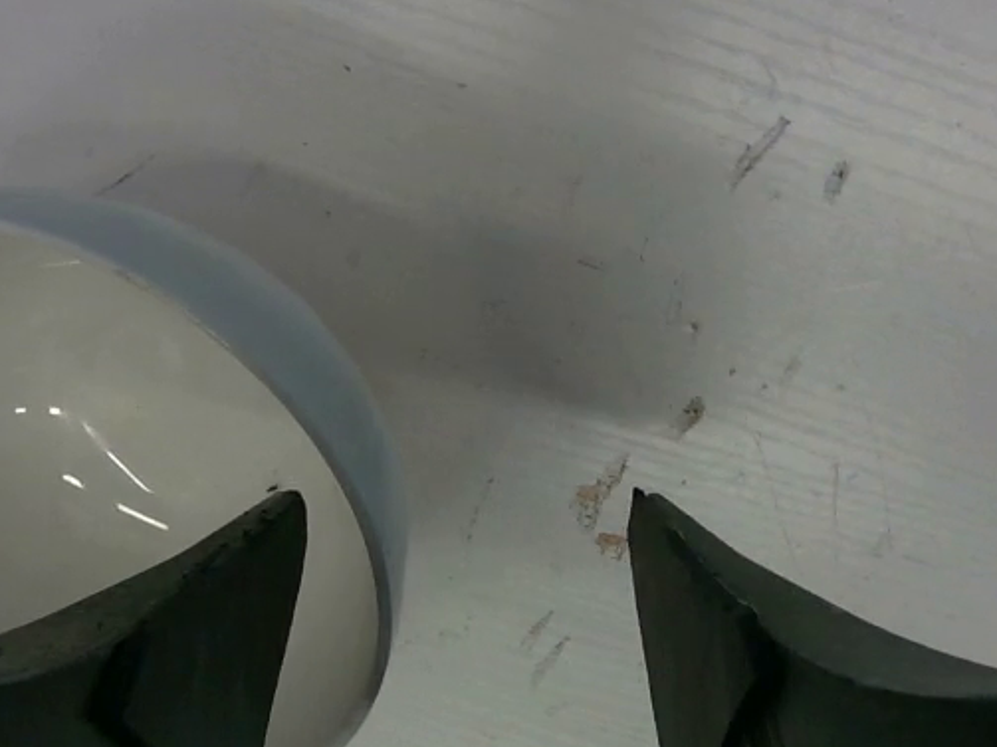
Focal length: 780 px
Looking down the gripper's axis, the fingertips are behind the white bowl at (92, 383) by 0.04 metres.
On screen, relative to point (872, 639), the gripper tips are higher.
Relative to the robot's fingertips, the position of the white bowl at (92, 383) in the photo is higher.
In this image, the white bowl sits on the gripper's left.
